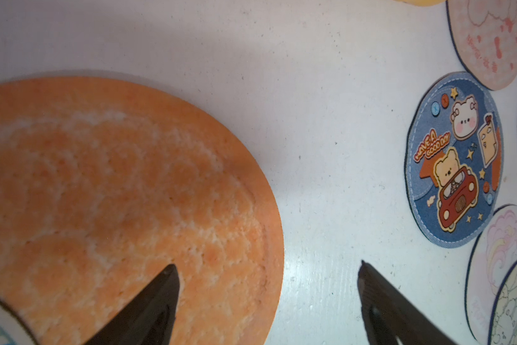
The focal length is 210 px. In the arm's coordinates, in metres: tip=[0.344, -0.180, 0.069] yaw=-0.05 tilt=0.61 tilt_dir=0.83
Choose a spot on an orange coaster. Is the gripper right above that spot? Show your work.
Orange coaster: at (111, 183)
Spot straight below the gripper: (235, 238)
Error right in the picture ≈ -0.069 m
Error up in the picture ≈ 0.039 m
Picture right, in the arm's axes = (cos(yaw), sin(yaw)) = (cos(-0.05), sin(-0.05)) = (0.999, -0.050)
Picture up, in the arm's axes = (-sin(yaw), cos(yaw)) = (0.050, 0.999)
Move = error right × picture right + error up × picture up = -0.069 × (0.999, -0.050) + 0.039 × (0.050, 0.999) = (-0.067, 0.042) m
Goal = tip + move = (0.344, -0.180) + (-0.067, 0.042) = (0.277, -0.138) m
Length of the move = √((-0.067)² + 0.042²) = 0.079 m
Lined up (within 0.02 m)? 0.079 ≥ 0.02, so no
